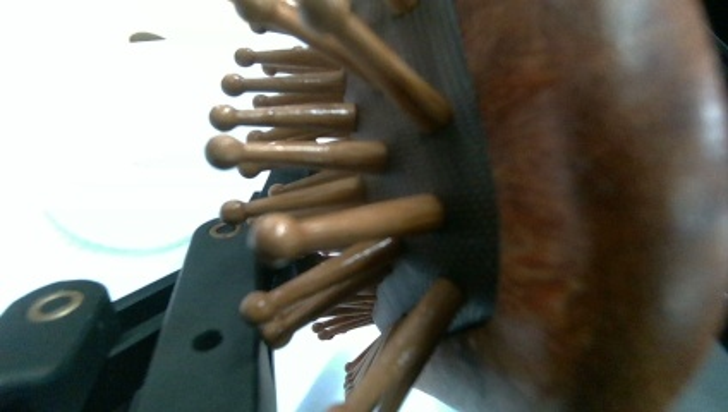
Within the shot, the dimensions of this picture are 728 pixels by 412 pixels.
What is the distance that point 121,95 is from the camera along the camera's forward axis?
32.0 cm

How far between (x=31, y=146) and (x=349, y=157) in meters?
0.29

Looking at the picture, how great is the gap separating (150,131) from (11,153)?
9.1cm

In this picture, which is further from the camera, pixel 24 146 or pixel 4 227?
pixel 24 146

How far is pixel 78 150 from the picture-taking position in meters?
0.27

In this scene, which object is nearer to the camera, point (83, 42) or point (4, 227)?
point (4, 227)

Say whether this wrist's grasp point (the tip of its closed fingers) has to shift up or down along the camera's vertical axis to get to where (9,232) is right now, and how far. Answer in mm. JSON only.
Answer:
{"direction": "down", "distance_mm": 20}

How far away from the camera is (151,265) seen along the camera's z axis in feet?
0.83

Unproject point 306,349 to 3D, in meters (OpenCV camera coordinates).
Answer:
(-0.043, 0.106, 0.276)

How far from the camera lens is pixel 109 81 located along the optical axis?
32.2 centimetres

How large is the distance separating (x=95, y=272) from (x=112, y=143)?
0.11 meters

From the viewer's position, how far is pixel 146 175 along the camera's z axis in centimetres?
28.7

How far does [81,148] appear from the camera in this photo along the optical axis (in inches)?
10.73

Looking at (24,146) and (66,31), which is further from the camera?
(66,31)

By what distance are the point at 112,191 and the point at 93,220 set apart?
0.090ft

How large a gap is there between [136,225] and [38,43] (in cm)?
19.3

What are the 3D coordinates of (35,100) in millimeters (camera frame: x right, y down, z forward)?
(-245, -79, 276)

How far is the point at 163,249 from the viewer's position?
262 mm

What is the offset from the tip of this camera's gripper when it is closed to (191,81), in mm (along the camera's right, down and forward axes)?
(-180, -122, 268)

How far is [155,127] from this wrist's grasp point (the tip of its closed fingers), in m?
0.29

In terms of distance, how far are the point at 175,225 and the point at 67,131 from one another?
108 millimetres

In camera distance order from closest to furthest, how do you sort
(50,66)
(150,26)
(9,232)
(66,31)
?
(9,232) → (50,66) → (66,31) → (150,26)

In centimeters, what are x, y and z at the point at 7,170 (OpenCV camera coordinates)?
(-23.0, -2.3, 23.9)

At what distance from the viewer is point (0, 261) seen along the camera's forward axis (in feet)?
0.69

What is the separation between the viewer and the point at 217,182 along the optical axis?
0.32 metres

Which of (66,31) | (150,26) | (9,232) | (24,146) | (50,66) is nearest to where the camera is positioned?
(9,232)
